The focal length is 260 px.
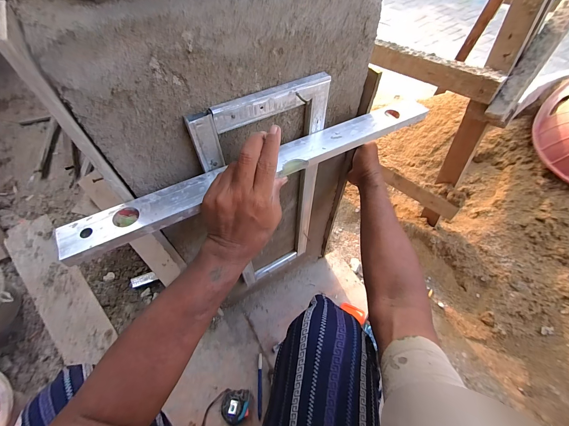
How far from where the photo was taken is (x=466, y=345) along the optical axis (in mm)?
800

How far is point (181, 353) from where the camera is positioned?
31.0cm

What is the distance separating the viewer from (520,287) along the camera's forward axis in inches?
30.87

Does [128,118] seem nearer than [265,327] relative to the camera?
Yes

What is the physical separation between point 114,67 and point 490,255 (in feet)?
3.452

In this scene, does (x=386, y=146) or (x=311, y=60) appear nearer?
(x=311, y=60)

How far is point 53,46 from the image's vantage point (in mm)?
204

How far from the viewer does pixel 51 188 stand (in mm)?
1014

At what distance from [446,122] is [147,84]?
1.118 m

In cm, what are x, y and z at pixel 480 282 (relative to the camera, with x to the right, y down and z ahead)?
(63.5, 22.6, 83.1)

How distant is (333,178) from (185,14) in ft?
1.406

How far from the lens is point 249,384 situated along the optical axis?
2.353ft

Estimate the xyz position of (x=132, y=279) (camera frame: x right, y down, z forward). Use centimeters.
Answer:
(-48.2, 21.2, 81.3)

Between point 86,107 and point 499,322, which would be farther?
point 499,322

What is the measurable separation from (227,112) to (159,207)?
0.473 feet

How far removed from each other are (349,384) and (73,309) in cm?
82.4

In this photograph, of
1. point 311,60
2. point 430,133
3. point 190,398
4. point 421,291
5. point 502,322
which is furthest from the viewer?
point 430,133

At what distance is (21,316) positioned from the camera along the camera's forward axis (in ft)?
2.569

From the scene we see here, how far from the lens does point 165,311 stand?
30.5cm

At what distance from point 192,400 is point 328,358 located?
1.773ft

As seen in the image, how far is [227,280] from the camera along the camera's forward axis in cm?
32.3

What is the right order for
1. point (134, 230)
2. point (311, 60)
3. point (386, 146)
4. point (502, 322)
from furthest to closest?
1. point (386, 146)
2. point (502, 322)
3. point (311, 60)
4. point (134, 230)

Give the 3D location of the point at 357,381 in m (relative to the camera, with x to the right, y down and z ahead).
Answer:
(0.106, 0.247, 0.376)
